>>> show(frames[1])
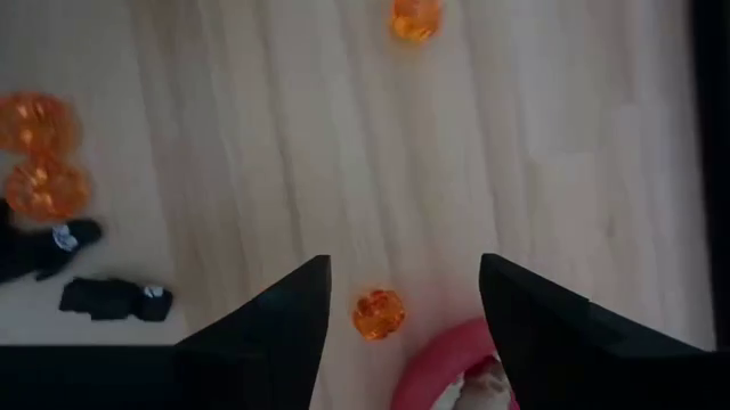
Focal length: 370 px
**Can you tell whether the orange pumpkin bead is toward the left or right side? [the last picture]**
left

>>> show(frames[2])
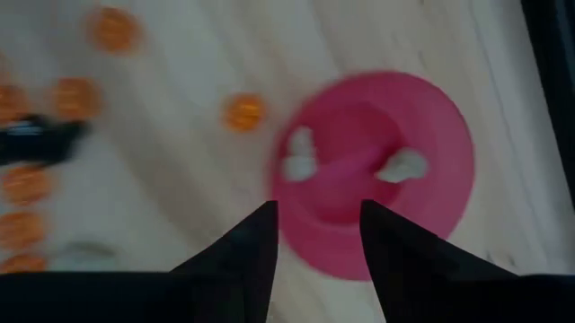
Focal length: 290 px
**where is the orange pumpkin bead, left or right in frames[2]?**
left

